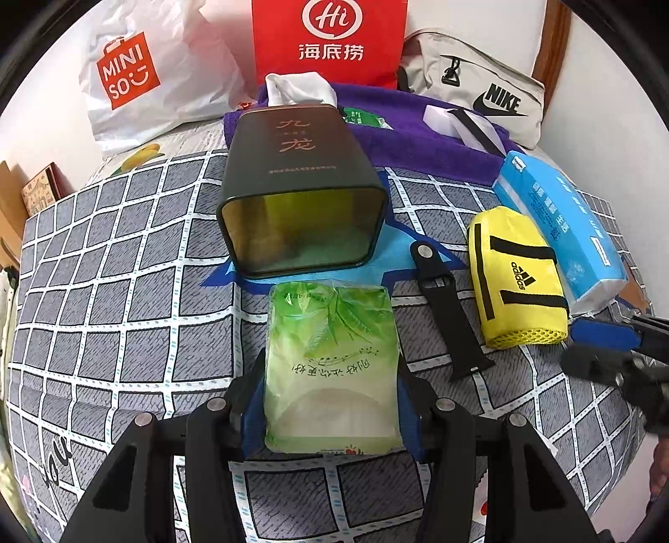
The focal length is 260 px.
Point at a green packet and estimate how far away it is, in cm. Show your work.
Location: (333, 342)
Opposite edges: (266, 367), (397, 367)
Size in pixels = 397 - 266 = 131 px
True size ≈ 5.2 cm
Depth = focal length * true size / size in pixels = 260 * 5.2 / 131 = 10.3 cm
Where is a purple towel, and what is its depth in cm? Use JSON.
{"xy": [412, 145], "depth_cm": 19.6}
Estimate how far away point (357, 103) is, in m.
0.311
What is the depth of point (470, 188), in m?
0.218
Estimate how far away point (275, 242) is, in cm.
12.7
